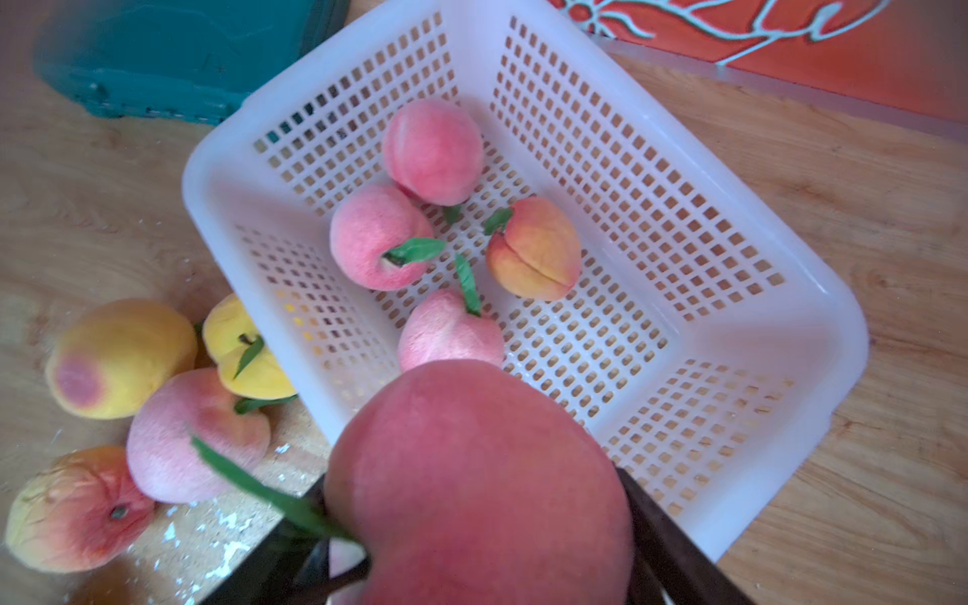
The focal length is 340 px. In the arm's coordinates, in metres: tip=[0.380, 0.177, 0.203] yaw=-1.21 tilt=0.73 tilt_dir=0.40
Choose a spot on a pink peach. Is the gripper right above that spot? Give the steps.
Pink peach: pixel (471, 471)
Going straight down, the gripper lands at: (476, 489)
Offset right in the image ≈ 0.000 m
Offset up in the image ≈ 0.009 m
Image right, in the arm's axes = (cos(yaw), sin(yaw)) = (cos(-1.21), sin(-1.21)) = (0.353, -0.936)
Image up, in the arm's axes = (-sin(yaw), cos(yaw)) = (0.936, 0.353)
Move = offset right * image right + offset up * image up = 0.000 * (0.353, -0.936) + 0.009 * (0.936, 0.353) = (0.008, 0.003) m
New position = tip + move = (0.380, 0.177) + (0.008, 0.003) = (0.388, 0.180) m
Distance to move = sqrt(0.008^2 + 0.003^2) = 0.009 m
Lined up (within 0.02 m)? 0.009 < 0.02, so yes
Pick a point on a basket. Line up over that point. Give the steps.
Basket: pixel (837, 336)
Going straight down, the gripper lands at: (476, 489)
Offset right in the image ≈ 0.200 m
Offset up in the image ≈ 0.056 m
Image right, in the arm's axes = (cos(yaw), sin(yaw)) = (cos(-1.21), sin(-1.21)) = (0.353, -0.936)
Image up, in the arm's axes = (-sin(yaw), cos(yaw)) = (0.936, 0.353)
Move = offset right * image right + offset up * image up = 0.200 * (0.353, -0.936) + 0.056 * (0.936, 0.353) = (0.123, -0.167) m
New position = tip + move = (0.380, 0.177) + (0.123, -0.167) = (0.503, 0.010) m
Distance to move = sqrt(0.123^2 + (-0.167)^2) = 0.207 m
Lined up to begin with (within 0.02 m)? 0.207 >= 0.02, so no
